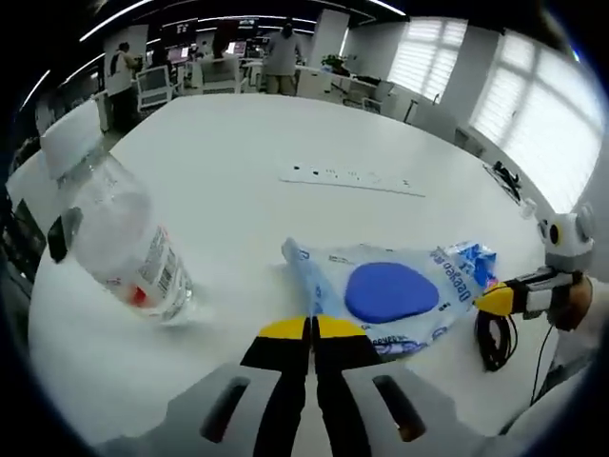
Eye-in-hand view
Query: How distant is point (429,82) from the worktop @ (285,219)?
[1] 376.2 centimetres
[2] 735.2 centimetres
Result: 1
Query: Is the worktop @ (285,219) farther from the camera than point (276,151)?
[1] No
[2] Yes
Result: 1
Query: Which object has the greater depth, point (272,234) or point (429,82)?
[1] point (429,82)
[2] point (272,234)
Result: 1
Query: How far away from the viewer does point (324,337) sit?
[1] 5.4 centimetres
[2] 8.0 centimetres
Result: 2
